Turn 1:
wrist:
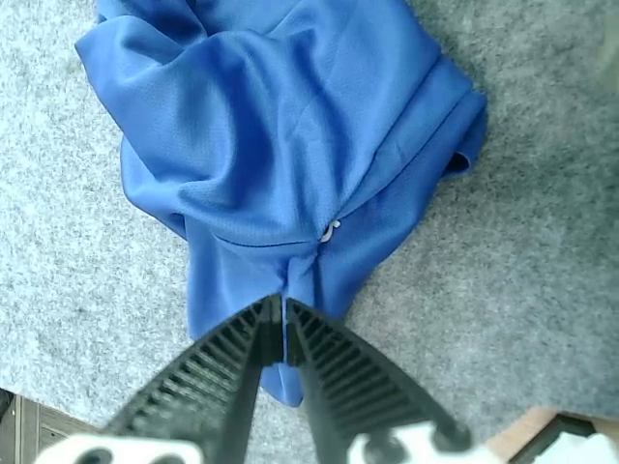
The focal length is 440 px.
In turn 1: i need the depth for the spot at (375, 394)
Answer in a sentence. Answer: Seen from the camera, the spot at (375, 394) lies at a depth of 8.9 cm.
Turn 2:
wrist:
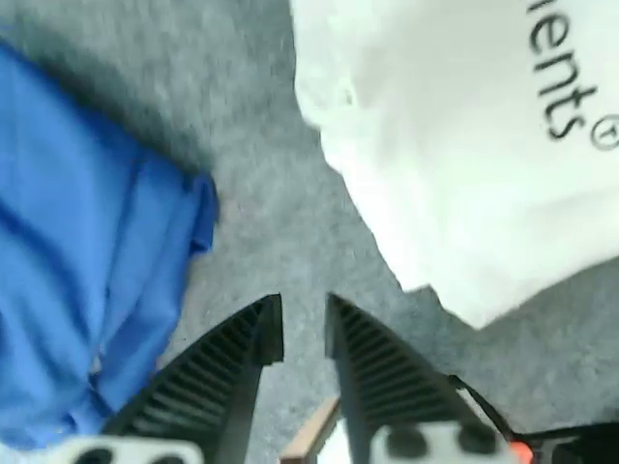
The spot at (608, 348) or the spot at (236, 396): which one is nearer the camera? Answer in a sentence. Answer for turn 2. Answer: In the depth comparison of the spot at (608, 348) and the spot at (236, 396), the closer one is the spot at (236, 396).
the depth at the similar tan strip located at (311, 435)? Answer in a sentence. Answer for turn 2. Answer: The similar tan strip located at (311, 435) sits 25.4 cm from the camera.
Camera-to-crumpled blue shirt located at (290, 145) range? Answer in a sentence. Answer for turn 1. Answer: The crumpled blue shirt located at (290, 145) is at a depth of 18.4 cm.
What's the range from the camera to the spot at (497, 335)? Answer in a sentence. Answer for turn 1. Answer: Relative to the camera, the spot at (497, 335) sits at a depth of 19.8 cm.
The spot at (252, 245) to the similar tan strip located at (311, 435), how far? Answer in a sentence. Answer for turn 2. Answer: The 3D distance between the spot at (252, 245) and the similar tan strip located at (311, 435) comes to 12.6 cm.
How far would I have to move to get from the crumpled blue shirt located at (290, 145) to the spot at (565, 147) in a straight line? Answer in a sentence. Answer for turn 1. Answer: Taking depth into account, the crumpled blue shirt located at (290, 145) and the spot at (565, 147) are 11.5 cm apart.
